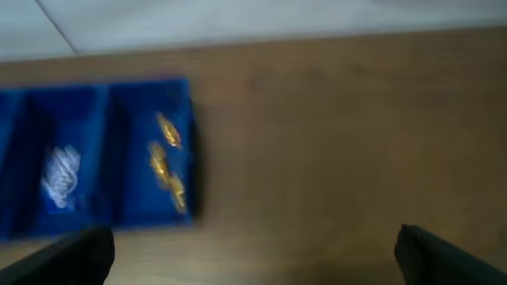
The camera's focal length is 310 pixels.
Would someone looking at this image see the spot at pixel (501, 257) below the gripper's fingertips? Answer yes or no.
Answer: Yes.
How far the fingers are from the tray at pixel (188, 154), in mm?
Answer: My estimate: 232 millimetres.
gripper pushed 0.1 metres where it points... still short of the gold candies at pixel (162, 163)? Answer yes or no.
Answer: yes
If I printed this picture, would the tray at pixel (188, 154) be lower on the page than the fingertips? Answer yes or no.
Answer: No.
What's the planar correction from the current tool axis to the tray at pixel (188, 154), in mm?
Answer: To center the tray at pixel (188, 154) on the tool axis, the gripper moves 77 millimetres to the left and 98 millimetres down.
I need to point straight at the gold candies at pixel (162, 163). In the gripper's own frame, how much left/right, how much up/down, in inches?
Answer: Move 4.9 inches to the left and 5.6 inches down.
